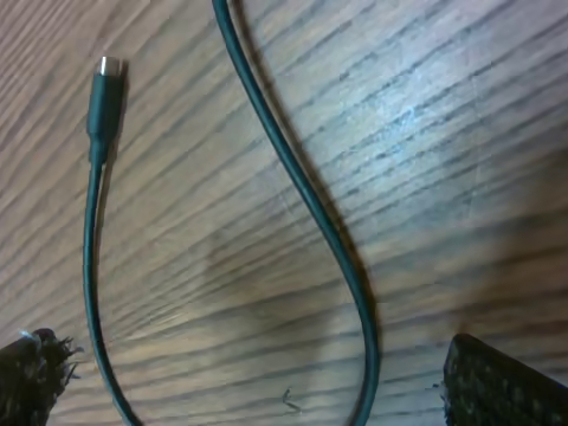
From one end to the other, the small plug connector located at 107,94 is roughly 1.7 in.
